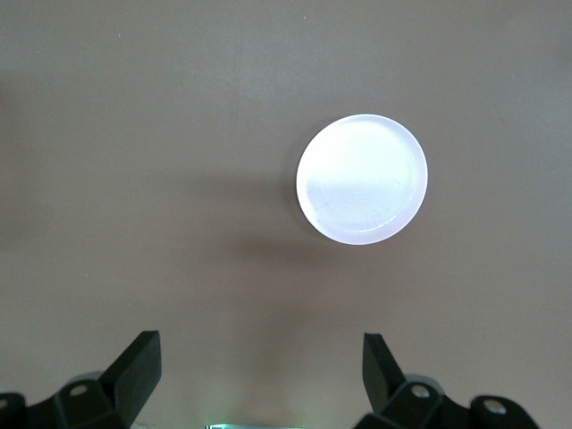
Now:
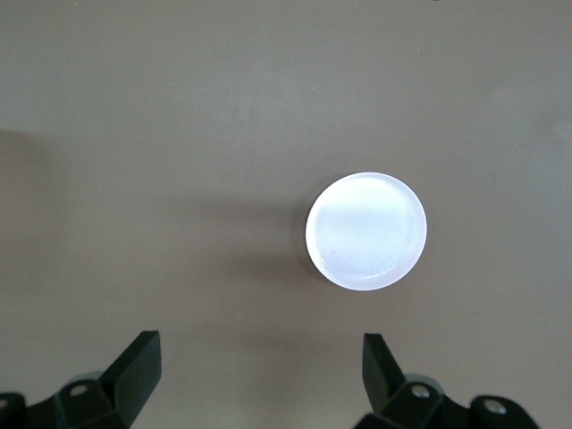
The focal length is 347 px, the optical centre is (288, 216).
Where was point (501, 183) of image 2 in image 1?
[510, 127]
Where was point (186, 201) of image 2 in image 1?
[165, 149]
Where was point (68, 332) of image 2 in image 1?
[46, 292]
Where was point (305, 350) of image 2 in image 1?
[297, 309]
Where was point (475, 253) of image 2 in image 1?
[478, 204]
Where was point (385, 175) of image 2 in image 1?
[383, 117]
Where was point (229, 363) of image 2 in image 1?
[218, 322]
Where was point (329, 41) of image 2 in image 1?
out of view
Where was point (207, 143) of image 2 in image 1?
[186, 83]
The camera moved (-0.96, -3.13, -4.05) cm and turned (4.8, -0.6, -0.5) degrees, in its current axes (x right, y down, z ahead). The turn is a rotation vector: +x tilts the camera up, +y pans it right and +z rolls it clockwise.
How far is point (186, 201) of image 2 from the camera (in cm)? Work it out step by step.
In image 1: (165, 149)
Lens distortion: small
Corrected for the turn = (165, 149) rotated by (-4.8, 0.6, 0.5) degrees = (171, 178)
Parallax in y = 178 - 201 = -23 px
Pixels from centre = 178 - 216 = -38 px
Depth = (focal length * move down - pixels from centre * move ahead) / parallax = (347 * (-3.13) - (-38) * (-4.05)) / (-23) = (-1086.11 - 153.9) / (-23) = -1240.01 / (-23) = 53.9 cm
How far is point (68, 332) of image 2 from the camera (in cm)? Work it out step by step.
In image 1: (46, 292)
Lens distortion: small
Corrected for the turn = (46, 292) rotated by (-4.8, 0.6, 0.5) degrees = (45, 320)
Parallax in x = 45 - 68 = -23 px
Pixels from centre = 45 - 288 = -243 px
Depth = (focal length * move right - pixels from centre * move ahead) / parallax = (347 * (-0.96) - (-243) * (-4.05)) / (-23) = (-333.12 - 984.15) / (-23) = -1317.27 / (-23) = 57.3 cm
